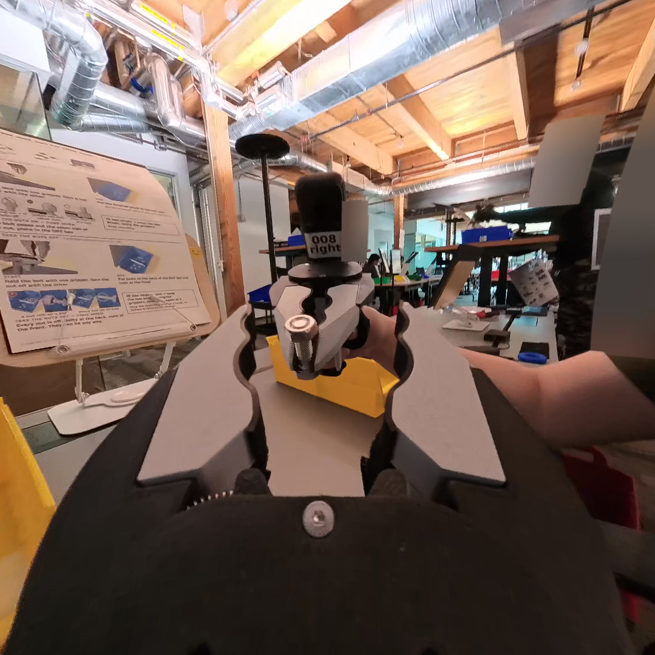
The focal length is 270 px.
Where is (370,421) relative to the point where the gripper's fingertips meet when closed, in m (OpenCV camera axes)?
(0.070, 0.167, 0.292)

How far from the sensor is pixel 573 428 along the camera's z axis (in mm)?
320

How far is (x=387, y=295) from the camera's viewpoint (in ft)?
15.665

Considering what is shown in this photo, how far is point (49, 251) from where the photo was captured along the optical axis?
0.428 metres

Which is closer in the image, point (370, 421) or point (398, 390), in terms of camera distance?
point (398, 390)

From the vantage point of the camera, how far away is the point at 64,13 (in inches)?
71.85

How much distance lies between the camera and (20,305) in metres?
0.390

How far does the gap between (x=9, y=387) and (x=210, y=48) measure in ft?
10.976

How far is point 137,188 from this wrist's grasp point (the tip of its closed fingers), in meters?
0.629

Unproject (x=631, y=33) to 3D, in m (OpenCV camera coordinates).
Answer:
(3.449, -3.340, 3.119)

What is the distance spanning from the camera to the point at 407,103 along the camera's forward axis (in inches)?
148.92

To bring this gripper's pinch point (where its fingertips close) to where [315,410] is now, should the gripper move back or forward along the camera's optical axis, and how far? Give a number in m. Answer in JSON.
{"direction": "forward", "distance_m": 0.332}

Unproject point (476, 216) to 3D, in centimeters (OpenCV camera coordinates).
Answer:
(107.5, -80.4, 198.8)

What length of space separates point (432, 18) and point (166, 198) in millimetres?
2494

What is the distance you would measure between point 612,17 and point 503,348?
4.588m

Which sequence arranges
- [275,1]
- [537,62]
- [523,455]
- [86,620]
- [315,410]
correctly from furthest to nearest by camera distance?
[537,62] > [275,1] > [315,410] > [523,455] > [86,620]

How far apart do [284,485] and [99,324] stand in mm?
393

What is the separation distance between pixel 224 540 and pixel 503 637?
0.143 feet

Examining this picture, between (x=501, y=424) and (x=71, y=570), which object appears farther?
(x=501, y=424)

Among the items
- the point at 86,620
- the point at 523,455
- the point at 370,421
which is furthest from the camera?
the point at 370,421

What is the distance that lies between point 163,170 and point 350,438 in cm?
464.1

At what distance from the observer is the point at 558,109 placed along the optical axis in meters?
4.563

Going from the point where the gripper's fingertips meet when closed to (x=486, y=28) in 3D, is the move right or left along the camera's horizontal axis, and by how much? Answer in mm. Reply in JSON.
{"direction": "right", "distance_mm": 1118}

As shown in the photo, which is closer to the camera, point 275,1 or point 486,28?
point 486,28

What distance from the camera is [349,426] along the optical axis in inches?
17.03

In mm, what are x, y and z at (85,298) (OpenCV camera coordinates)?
(-392, -47, 445)

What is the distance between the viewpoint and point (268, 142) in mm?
2002
